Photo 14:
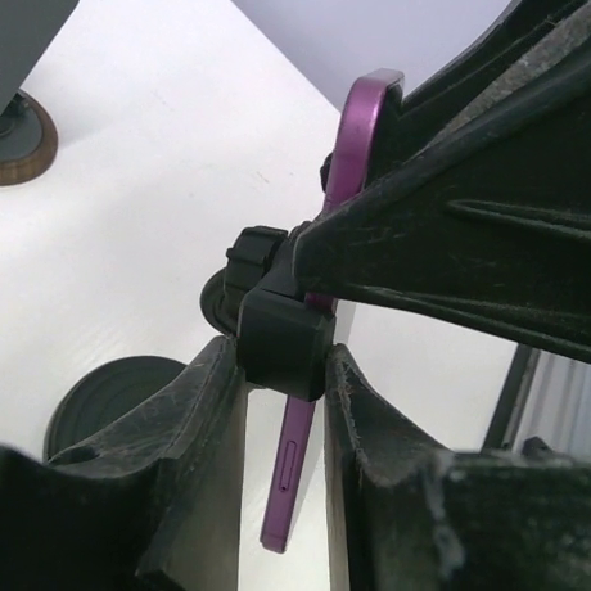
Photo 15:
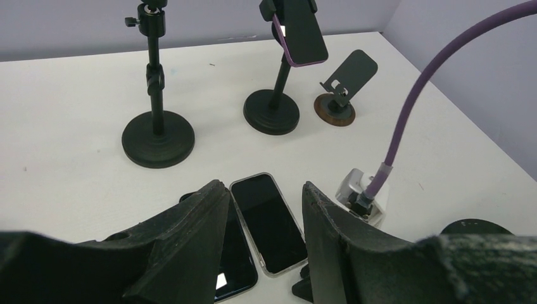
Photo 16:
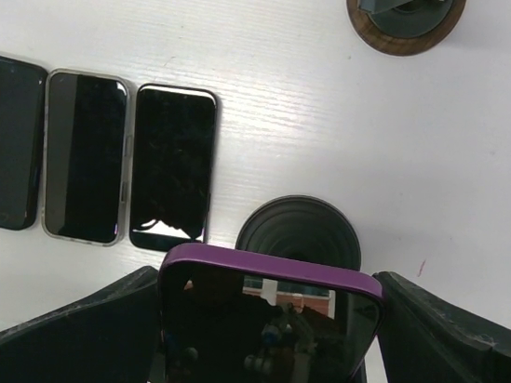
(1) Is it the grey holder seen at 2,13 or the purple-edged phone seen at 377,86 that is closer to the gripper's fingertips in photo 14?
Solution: purple-edged phone
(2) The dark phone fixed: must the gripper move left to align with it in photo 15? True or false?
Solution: false
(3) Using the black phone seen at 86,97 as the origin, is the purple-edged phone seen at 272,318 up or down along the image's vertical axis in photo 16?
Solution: down
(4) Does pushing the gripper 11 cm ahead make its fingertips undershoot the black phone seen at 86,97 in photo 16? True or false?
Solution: true
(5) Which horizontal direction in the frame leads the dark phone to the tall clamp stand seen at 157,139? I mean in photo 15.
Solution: left
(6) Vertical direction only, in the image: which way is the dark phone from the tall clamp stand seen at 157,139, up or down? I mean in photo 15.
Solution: up
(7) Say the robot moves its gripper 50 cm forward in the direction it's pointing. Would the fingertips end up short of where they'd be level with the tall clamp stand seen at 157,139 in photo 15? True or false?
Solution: false
